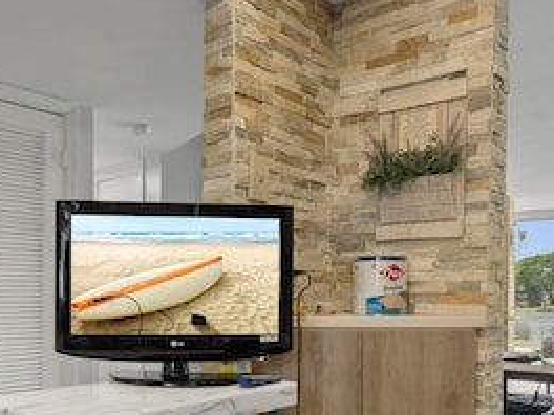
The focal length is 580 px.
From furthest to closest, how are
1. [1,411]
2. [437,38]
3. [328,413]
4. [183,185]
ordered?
1. [183,185]
2. [437,38]
3. [328,413]
4. [1,411]

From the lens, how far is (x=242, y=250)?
181 cm

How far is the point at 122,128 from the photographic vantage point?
12.7 feet

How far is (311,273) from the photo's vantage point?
2390 millimetres

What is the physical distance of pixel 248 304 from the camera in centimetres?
180

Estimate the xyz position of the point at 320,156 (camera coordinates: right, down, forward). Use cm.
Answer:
(16, -20, 251)

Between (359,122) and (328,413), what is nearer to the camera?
(328,413)

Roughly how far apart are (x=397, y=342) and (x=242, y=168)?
31.6 inches

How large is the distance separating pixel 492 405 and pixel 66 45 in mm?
2287

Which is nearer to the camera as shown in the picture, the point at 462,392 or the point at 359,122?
the point at 462,392

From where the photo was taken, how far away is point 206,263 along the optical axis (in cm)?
176

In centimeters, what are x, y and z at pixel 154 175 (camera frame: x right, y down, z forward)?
(-103, -26, 477)

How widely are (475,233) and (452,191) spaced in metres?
0.17

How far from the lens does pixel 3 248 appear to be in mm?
2859

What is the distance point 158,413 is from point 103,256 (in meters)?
0.52

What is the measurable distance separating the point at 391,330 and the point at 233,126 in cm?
88

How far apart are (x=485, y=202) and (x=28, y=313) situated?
7.42 feet

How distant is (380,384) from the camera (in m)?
2.02

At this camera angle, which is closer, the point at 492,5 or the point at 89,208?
the point at 89,208

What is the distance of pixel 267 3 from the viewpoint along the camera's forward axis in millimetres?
2281

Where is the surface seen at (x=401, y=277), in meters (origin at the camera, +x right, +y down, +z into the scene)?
(0.45, 0.27, 2.27)

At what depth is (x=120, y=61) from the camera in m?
2.83

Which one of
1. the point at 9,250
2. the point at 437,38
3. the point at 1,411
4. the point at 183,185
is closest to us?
the point at 1,411
